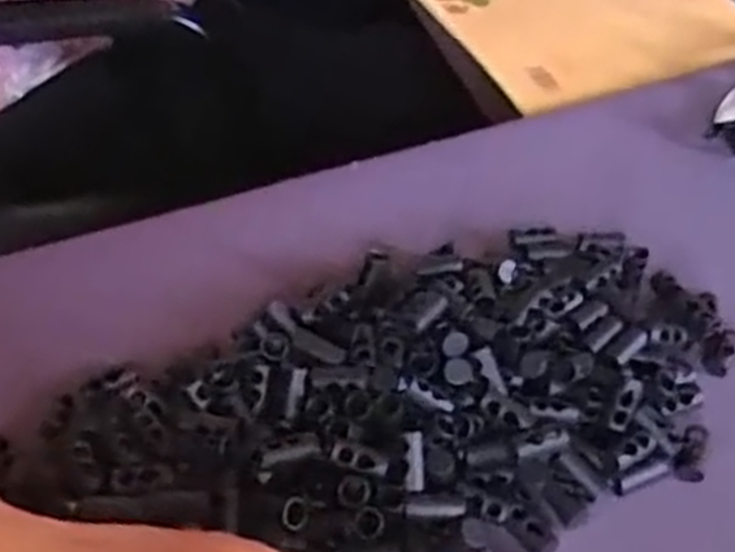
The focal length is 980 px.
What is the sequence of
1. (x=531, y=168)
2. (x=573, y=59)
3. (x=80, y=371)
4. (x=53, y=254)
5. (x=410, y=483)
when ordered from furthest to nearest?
1. (x=573, y=59)
2. (x=531, y=168)
3. (x=53, y=254)
4. (x=80, y=371)
5. (x=410, y=483)

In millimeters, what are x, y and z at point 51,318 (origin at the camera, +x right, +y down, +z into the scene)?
(-116, 15, 364)

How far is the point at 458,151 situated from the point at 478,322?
125mm

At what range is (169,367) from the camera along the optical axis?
34.2cm

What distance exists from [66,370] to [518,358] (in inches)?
6.12

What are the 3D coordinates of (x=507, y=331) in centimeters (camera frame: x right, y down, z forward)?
(4.9, 1.9, 33.7)

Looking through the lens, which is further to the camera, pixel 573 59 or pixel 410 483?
pixel 573 59

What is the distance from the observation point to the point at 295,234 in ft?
1.285

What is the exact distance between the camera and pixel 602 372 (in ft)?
1.101

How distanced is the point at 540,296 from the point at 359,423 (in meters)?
0.086

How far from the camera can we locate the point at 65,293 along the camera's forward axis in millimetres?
373

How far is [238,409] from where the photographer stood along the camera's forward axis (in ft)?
1.052

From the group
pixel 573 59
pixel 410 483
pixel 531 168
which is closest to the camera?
pixel 410 483

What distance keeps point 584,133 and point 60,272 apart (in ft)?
0.806

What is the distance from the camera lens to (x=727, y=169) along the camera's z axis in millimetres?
445

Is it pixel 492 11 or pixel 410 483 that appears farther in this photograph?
pixel 492 11

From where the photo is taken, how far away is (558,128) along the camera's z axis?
1.514 ft

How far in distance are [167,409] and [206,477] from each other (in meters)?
0.029

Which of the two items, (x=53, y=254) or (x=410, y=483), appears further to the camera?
(x=53, y=254)

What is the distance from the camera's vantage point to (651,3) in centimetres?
55.5

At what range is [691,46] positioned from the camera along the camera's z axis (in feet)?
1.752

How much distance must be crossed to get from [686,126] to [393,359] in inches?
8.82

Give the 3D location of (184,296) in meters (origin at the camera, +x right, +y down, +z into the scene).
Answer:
(-0.069, 0.007, 0.373)
